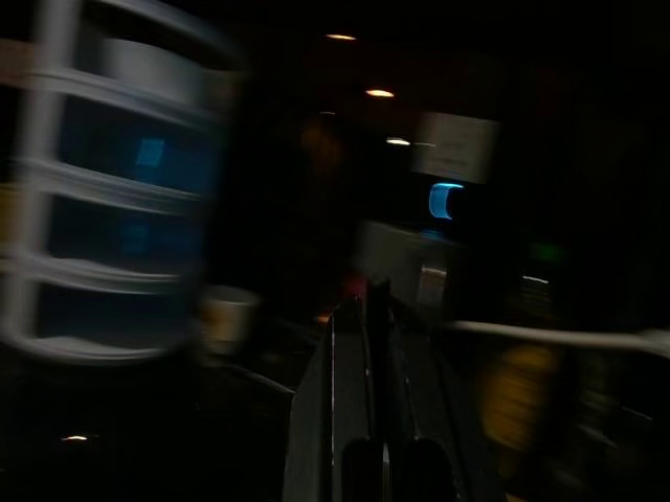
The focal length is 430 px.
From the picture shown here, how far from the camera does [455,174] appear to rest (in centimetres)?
59.3

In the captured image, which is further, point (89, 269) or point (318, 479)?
point (89, 269)

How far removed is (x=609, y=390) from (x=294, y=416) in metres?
0.52

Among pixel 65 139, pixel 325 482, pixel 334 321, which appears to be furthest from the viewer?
pixel 65 139

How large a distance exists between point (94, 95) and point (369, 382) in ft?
1.75

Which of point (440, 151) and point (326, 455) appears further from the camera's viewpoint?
point (440, 151)

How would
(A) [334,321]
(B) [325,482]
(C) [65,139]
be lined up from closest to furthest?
(B) [325,482] → (A) [334,321] → (C) [65,139]

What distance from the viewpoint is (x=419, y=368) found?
78mm

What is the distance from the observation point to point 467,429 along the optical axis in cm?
7.0

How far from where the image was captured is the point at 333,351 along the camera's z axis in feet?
0.27

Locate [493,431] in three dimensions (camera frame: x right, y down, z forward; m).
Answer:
(0.186, 0.220, 0.502)

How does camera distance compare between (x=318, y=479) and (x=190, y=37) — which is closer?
(x=318, y=479)

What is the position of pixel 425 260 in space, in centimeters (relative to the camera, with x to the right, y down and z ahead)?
(9.7, 1.7, 46.6)

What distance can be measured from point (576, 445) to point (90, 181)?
0.63 metres

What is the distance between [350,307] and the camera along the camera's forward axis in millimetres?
96

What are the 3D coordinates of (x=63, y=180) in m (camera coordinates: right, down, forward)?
(-0.312, -0.074, 0.487)

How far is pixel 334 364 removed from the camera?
0.262 ft

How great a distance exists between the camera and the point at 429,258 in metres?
0.46

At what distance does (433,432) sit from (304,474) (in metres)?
0.02

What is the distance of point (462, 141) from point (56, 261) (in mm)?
539

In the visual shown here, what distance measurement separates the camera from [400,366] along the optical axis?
79 mm

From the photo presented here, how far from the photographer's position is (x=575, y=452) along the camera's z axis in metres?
0.48
